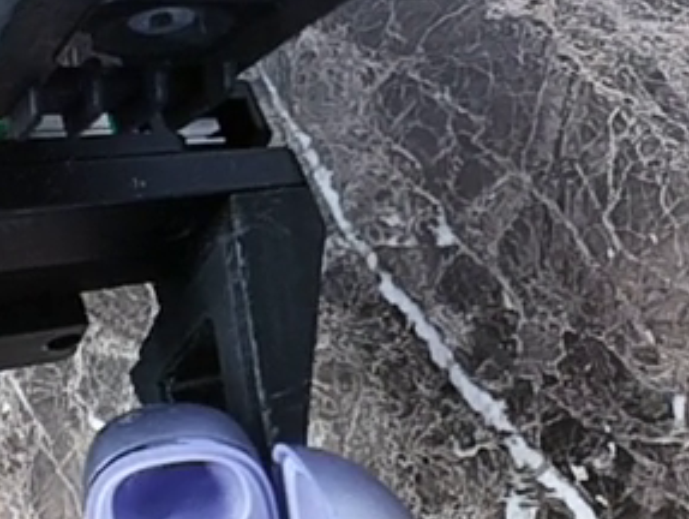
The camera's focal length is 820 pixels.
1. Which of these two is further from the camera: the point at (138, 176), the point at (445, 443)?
The point at (445, 443).
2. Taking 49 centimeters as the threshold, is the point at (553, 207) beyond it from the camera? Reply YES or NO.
NO.
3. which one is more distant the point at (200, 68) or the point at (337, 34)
The point at (337, 34).
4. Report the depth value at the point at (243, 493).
11.3 centimeters.
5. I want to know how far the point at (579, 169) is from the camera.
26.0 centimeters.
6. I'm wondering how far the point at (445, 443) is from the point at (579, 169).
9.8 centimeters.
